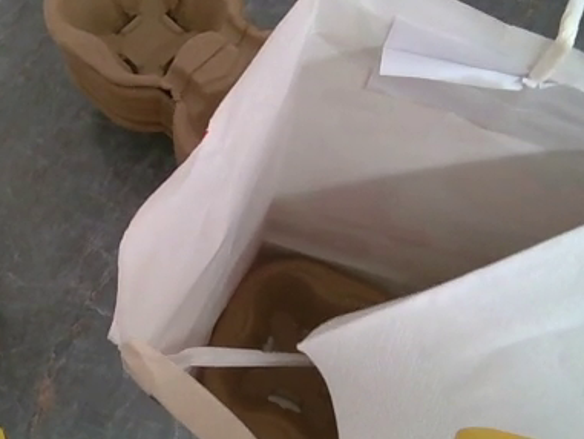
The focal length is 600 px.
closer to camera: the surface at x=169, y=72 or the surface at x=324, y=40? The surface at x=324, y=40
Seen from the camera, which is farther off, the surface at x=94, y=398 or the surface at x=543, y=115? The surface at x=94, y=398
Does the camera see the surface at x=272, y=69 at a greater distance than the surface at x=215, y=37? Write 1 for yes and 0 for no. 0
